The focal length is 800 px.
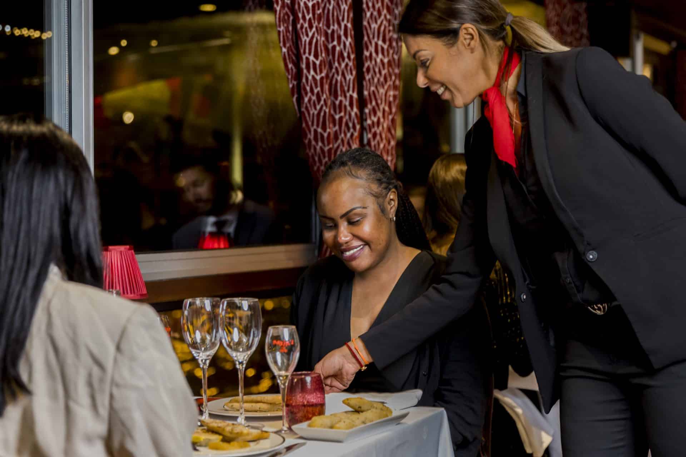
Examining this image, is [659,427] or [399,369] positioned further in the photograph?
[399,369]

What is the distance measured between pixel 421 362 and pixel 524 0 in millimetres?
4181

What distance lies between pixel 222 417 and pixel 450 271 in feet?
2.42

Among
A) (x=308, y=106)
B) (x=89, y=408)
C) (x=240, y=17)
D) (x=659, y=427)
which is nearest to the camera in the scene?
(x=89, y=408)

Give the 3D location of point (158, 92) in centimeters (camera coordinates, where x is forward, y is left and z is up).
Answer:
(427, 99, 73)

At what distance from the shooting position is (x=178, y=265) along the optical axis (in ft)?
11.6

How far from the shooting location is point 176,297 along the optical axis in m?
3.22

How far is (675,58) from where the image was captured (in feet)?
23.1

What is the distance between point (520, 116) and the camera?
71.5 inches

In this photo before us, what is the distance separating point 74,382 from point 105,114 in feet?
9.15

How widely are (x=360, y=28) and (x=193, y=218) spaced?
1.30 meters

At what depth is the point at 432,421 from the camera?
181cm

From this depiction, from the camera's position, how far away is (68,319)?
3.24 feet

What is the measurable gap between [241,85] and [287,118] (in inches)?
12.9

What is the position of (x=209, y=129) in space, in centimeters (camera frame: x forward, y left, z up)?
(433, 72, 54)

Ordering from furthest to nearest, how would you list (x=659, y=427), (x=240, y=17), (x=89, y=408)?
(x=240, y=17)
(x=659, y=427)
(x=89, y=408)

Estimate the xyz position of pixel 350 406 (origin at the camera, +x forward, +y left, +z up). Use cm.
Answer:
(165, -2, -37)

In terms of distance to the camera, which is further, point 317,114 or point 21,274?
point 317,114

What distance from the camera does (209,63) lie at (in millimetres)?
4512

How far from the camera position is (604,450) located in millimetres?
1726

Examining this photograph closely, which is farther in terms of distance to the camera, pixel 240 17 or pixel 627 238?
pixel 240 17

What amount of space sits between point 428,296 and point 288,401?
0.61 m

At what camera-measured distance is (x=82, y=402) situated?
98 cm
